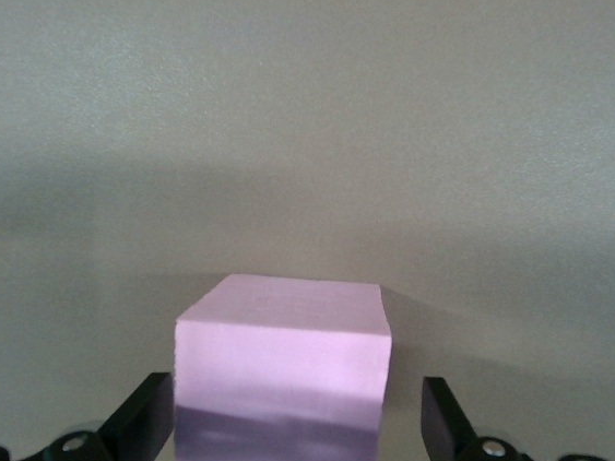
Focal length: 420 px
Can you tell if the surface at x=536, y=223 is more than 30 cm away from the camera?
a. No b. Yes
a
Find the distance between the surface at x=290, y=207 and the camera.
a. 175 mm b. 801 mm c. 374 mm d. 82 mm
a
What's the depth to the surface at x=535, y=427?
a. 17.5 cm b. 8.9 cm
a
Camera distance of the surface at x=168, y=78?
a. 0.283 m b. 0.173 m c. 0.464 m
b
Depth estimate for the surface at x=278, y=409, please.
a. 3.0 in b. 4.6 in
b
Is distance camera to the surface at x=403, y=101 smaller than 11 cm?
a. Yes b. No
b
